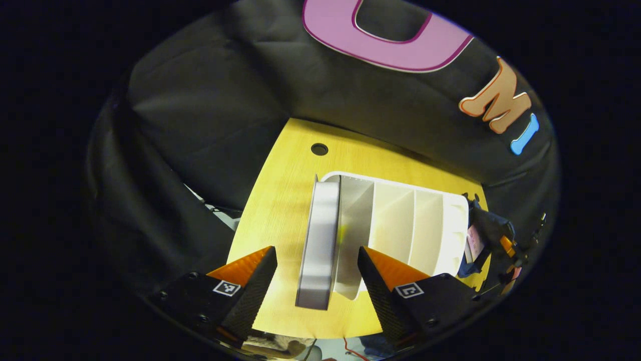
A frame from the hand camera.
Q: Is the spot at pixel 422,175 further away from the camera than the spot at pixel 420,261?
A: Yes.
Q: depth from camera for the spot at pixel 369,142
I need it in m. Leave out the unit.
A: 0.580
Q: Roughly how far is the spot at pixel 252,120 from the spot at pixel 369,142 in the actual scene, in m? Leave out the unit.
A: 0.432
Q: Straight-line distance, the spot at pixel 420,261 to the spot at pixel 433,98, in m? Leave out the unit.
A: 0.427
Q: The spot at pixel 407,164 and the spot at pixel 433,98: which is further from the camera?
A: spot at pixel 407,164
